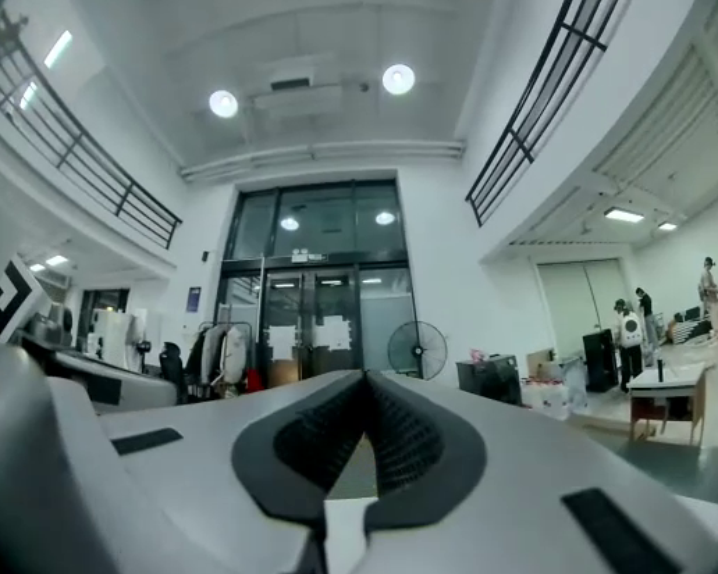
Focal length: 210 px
**Question:** camera to the spot at <234, 149> distance pls
Answer in a sentence.
**Answer:** That's 4.62 meters.

**Question:** depth from camera for the spot at <394, 127>
Tell me briefly.
**Answer:** Somewhere near 4.27 meters.

**Question:** the depth at the spot at <480, 302>? Tell me briefly.
**Answer:** 3.54 meters or so.

**Question:** What is the distance between the spot at <252, 123> and the spot at <324, 260>, measured point to point? Tell me briefly.
**Answer:** Straight line: 3.99 meters.

**Question:** Which is the more distant of the spot at <548, 223> and the spot at <276, 125>? Answer in a sentence.
**Answer:** The spot at <276, 125> is further away.

**Question:** Give me the depth of the spot at <252, 123>. Tell me briefly.
**Answer:** Close to 4.04 meters.

**Question:** Are the camera and the spot at <324, 260> more than 10 meters apart? Return a boolean.
**Answer:** False

